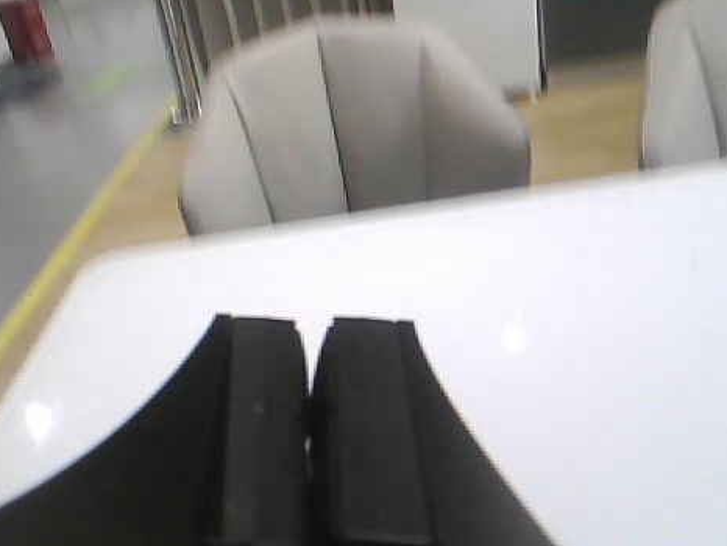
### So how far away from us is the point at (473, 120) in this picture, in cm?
I'd say 105.9 cm.

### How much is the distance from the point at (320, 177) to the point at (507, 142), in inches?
It comes to 11.1 in.

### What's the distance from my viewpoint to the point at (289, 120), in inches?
43.6 in.

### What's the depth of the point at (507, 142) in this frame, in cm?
104.3 cm or so.

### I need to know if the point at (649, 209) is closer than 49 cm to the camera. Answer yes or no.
No.

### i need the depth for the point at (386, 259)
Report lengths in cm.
79.4 cm from the camera.

